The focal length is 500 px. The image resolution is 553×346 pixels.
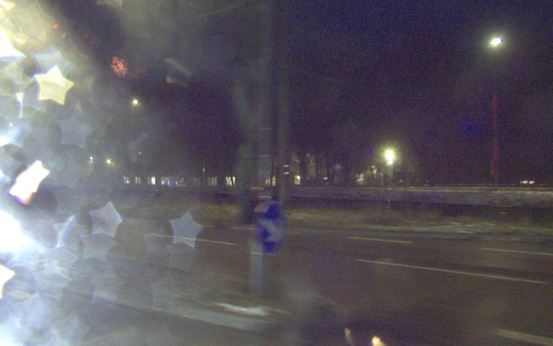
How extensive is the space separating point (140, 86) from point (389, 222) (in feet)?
190

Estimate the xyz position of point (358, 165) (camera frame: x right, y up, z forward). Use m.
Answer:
(8.23, 0.75, 53.05)

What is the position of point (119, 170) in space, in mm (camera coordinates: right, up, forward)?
(-22750, 386, 69497)

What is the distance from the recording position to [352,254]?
1037 cm

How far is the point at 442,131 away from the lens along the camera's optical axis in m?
49.6

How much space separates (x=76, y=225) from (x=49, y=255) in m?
7.69

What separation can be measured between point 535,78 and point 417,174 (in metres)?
13.9

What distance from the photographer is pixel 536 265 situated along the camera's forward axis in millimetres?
9698

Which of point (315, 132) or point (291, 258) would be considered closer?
point (291, 258)

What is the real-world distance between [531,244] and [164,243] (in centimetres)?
898

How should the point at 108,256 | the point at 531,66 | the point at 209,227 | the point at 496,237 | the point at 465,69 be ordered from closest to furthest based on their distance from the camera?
1. the point at 108,256
2. the point at 496,237
3. the point at 209,227
4. the point at 531,66
5. the point at 465,69

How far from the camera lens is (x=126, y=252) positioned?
380 inches

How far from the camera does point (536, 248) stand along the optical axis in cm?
1128

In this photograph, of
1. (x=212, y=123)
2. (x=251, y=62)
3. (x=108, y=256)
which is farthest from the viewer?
(x=212, y=123)

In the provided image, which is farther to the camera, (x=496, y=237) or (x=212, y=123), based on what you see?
(x=212, y=123)

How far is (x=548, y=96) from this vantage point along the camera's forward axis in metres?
47.0

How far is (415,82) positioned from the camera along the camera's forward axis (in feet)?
156

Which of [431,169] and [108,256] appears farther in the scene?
[431,169]

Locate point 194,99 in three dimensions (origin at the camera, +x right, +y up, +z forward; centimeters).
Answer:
(-1147, 1005, 6844)

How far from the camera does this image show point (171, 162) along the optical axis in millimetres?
64380

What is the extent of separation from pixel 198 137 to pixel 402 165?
1086 inches

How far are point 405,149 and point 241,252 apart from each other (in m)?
43.2

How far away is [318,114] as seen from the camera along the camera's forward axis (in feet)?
173
